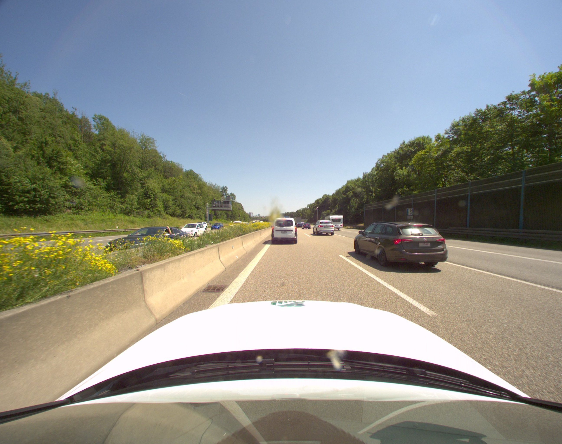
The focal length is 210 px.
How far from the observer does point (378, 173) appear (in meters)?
44.0

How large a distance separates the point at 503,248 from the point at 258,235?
1448cm

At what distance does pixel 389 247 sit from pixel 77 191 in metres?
42.2

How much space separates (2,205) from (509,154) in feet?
164

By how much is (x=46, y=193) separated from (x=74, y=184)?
26.1 ft

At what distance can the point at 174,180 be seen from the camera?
62971 mm

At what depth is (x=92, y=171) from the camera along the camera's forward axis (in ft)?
142

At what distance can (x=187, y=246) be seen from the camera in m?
6.05

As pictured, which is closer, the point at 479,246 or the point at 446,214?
the point at 479,246

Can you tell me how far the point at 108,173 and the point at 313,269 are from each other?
51.7 m

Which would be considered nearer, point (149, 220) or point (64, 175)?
point (64, 175)

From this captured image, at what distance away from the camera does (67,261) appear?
2.39 m

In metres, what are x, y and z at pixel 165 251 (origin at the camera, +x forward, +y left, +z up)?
(5.20, 2.94, -0.74)

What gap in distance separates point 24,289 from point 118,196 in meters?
56.2

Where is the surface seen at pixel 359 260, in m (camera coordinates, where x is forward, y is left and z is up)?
(7.97, -2.83, -1.50)

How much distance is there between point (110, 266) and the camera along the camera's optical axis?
2.69 meters

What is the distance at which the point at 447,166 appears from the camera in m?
24.7

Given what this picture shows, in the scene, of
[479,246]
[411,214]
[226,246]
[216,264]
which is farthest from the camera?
[411,214]

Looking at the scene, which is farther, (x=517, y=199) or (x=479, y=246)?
(x=517, y=199)

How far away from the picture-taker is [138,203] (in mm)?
44694

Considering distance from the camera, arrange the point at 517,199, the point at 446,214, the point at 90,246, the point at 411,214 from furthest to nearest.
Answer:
the point at 411,214
the point at 446,214
the point at 517,199
the point at 90,246

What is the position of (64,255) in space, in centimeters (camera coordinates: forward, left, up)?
(227, 237, -37)

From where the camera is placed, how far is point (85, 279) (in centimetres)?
237
